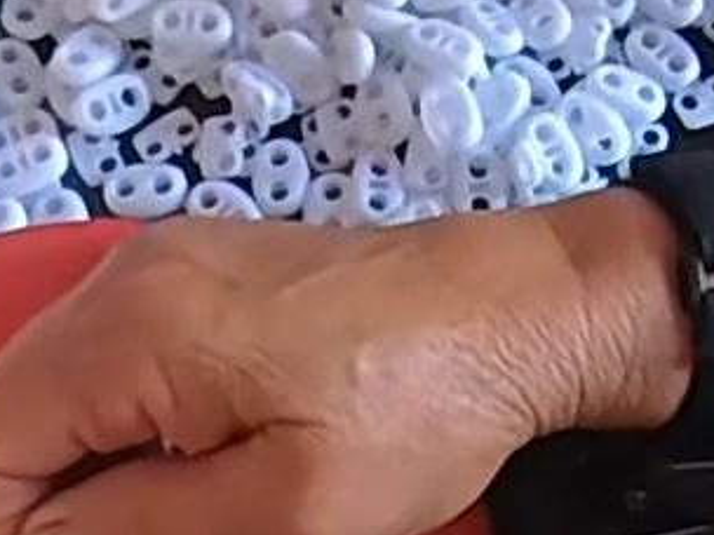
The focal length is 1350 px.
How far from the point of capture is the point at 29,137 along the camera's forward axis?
37.9 centimetres

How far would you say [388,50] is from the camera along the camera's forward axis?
0.378 metres

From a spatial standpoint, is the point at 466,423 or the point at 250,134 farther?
the point at 250,134

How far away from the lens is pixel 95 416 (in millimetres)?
243

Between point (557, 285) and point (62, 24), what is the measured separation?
0.634ft

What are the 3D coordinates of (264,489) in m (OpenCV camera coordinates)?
(-0.017, 0.040, 0.240)

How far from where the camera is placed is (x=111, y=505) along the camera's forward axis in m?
0.253

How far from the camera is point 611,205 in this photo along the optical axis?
27.4 centimetres

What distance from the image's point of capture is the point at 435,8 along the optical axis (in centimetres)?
37.8

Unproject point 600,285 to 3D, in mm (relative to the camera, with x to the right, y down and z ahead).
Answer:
(47, 3, 260)

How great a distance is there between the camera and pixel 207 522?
244mm

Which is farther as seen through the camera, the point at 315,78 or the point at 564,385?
the point at 315,78

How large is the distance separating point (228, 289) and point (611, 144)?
6.15 inches

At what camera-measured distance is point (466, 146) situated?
14.26 inches

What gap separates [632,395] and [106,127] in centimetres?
18.1

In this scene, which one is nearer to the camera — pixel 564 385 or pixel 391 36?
pixel 564 385

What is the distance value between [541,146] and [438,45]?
3.9 cm

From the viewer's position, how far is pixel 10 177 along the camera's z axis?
1.225 feet

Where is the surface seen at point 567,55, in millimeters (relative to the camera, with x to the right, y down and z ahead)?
(59, -59, 379)

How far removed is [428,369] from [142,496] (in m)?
0.059

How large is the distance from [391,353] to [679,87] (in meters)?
0.169
